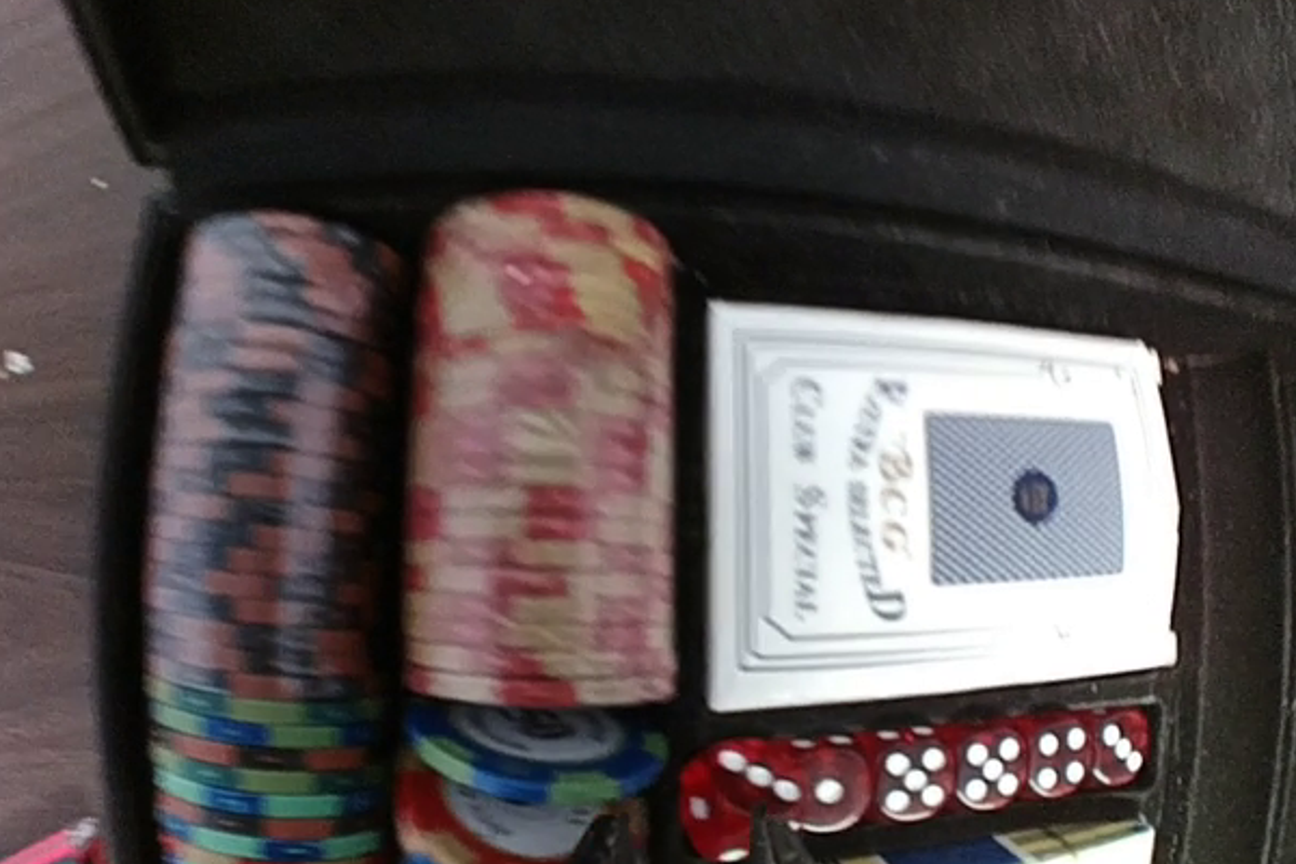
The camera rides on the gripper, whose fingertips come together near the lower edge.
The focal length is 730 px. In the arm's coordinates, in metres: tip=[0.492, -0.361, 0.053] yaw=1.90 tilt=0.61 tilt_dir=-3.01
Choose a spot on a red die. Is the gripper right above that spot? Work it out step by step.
Red die: at (910, 759)
Going straight down, the gripper lands at: (675, 816)
Error right in the image: about 0.042 m
Error up in the image: about 0.007 m
Image right, in the arm's axes = (cos(yaw), sin(yaw)) = (cos(1.90), sin(1.90)) = (-0.323, 0.946)
Image up, in the arm's axes = (-sin(yaw), cos(yaw)) = (-0.946, -0.323)
Move = error right * image right + error up * image up = 0.042 * (-0.323, 0.946) + 0.007 * (-0.946, -0.323) = (-0.020, 0.037) m
Target = tip + move = (0.492, -0.361) + (-0.020, 0.037) = (0.472, -0.324) m
Distance to move = sqrt((-0.020)^2 + 0.037^2) = 0.042 m
Lined up (within 0.02 m)? 0.042 >= 0.02, so no
